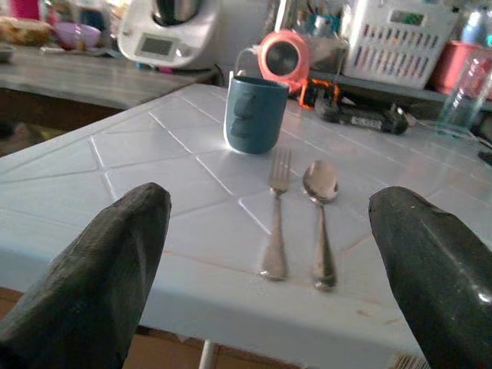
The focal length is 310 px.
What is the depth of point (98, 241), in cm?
6.6
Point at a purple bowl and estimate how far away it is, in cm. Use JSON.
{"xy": [89, 34], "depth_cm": 103.8}
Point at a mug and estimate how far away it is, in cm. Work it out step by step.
Location: (257, 100)
Edge pixels: (226, 110), (281, 121)
Apparent span = sqrt((281 - 226)^2 + (121 - 110)^2) = 56 px
Actual span: about 7.1 cm
Distance from the camera = focal length * actual span / apparent span = 310 * 7.1 / 56 = 39.3 cm
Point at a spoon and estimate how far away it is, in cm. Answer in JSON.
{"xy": [320, 178], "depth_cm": 33.8}
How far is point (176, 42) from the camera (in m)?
0.910
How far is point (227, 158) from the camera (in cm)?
38.2
